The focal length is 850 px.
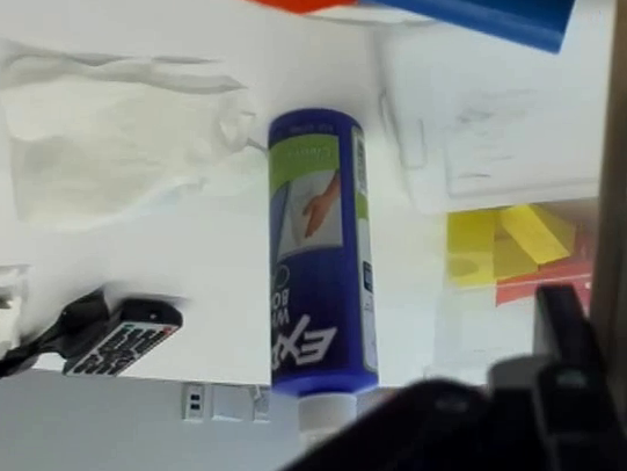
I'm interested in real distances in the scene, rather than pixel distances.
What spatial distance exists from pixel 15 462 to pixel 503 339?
7.482 feet

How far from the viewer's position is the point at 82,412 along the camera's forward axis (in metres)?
2.746

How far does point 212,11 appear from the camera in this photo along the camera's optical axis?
345mm

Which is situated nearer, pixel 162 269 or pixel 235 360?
pixel 162 269

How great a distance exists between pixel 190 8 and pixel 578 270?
309 millimetres

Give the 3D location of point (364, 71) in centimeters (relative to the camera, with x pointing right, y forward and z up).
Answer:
(2.4, 39.2, 7.5)

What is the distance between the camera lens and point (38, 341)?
2.502 feet

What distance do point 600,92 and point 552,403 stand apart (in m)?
0.316

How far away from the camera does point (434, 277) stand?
2.253 ft

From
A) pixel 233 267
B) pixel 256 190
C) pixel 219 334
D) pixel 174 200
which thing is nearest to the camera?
pixel 174 200

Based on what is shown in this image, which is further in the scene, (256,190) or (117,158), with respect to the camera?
(256,190)

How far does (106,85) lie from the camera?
386 millimetres

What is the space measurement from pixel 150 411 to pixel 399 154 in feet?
8.489

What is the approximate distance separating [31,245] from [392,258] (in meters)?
0.245

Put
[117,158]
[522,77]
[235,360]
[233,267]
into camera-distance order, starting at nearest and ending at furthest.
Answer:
[522,77]
[117,158]
[233,267]
[235,360]

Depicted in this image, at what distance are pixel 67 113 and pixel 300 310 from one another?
13.6cm

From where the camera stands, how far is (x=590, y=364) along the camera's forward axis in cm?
12.9

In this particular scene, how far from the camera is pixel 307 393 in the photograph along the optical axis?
39.1cm

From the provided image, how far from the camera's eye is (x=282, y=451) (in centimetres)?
321.3

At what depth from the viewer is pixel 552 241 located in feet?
1.760

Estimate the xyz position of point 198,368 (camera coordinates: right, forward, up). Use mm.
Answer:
(-124, 965, -147)

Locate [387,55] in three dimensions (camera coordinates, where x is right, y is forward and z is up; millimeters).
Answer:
(32, 367, 78)
